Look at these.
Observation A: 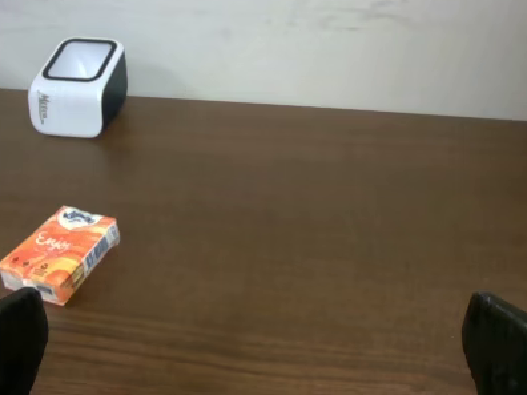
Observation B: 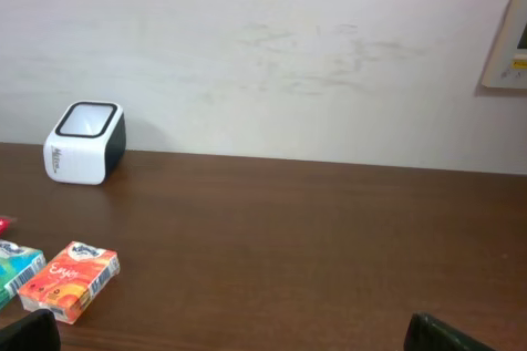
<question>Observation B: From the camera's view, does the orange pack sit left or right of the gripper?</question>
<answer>left</answer>
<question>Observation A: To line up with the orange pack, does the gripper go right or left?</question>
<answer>left</answer>
